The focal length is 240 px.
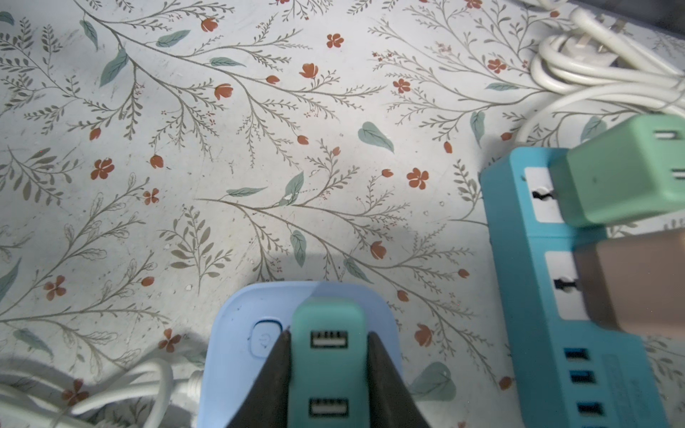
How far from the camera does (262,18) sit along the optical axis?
22.6 centimetres

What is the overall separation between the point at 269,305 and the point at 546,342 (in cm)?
14.6

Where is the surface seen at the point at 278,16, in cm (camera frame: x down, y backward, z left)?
(-17.1, -22.7, 4.8)

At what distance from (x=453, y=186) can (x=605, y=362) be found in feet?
0.379

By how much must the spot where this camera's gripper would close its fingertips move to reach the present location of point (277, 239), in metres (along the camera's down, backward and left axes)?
(-0.030, -0.072, 0.036)

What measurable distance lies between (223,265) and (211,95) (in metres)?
0.132

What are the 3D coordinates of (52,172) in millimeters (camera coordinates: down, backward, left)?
(-25, -177, 206)

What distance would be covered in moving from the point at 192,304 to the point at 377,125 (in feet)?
0.586

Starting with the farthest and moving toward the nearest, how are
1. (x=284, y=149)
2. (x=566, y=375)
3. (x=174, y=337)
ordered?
1. (x=284, y=149)
2. (x=174, y=337)
3. (x=566, y=375)

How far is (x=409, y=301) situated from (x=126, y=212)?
0.666 feet

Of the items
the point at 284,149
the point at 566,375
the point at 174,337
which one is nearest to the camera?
the point at 566,375

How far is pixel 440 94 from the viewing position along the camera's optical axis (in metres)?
0.204

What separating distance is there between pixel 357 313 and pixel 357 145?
13.3 centimetres

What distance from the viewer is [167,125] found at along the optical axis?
0.625 feet

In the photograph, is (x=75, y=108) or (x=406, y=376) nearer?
(x=406, y=376)

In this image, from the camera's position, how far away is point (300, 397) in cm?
7.6

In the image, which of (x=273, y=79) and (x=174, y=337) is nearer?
(x=174, y=337)

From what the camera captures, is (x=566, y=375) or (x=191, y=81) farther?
(x=191, y=81)

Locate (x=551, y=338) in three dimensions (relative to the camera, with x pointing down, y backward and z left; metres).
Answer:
(0.063, -0.123, -0.114)

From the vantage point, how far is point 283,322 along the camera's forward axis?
0.123 metres

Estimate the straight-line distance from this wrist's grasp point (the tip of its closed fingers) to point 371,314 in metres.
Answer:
0.039

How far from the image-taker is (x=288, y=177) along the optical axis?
0.180m

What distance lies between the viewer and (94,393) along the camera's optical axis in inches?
5.44

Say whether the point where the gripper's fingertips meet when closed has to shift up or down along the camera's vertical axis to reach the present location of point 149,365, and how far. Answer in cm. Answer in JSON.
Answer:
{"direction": "down", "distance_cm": 3.6}

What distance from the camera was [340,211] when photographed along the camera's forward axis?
173 mm

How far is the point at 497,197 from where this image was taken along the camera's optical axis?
162mm

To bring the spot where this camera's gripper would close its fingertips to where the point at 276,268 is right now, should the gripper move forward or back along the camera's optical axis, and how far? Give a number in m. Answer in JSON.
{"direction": "forward", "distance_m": 0.066}
